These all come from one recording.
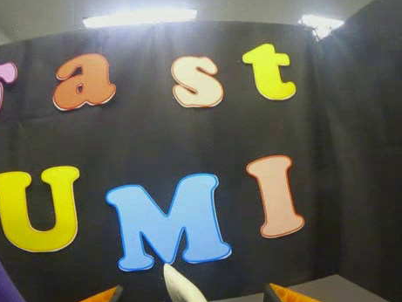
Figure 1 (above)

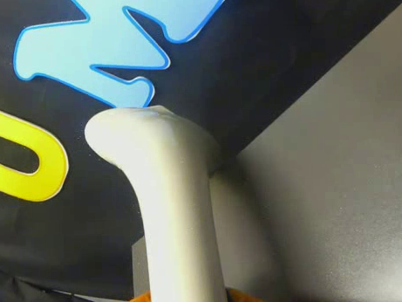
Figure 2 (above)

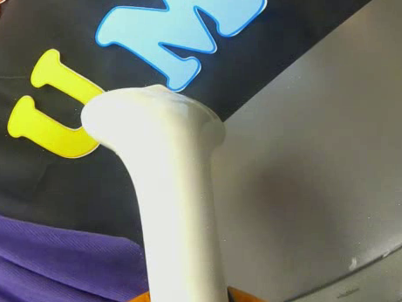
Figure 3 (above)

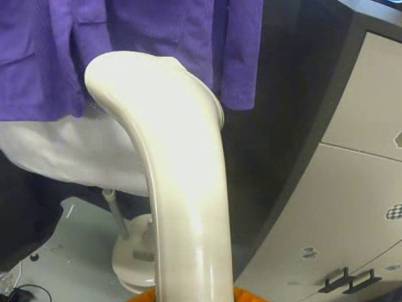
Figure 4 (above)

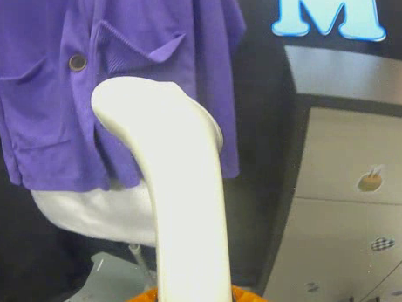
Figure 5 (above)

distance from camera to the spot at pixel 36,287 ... 0.961 m.
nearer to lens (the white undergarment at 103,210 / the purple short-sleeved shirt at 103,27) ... The purple short-sleeved shirt.
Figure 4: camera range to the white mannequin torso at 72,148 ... 0.323 m.
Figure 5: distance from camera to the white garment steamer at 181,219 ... 0.114 m.
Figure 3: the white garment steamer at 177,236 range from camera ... 0.113 m.
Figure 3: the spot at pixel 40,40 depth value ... 0.610 m.
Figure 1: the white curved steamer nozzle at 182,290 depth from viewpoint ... 0.459 m.
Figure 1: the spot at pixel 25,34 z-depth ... 2.367 m.
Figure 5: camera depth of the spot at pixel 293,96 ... 0.313 m.
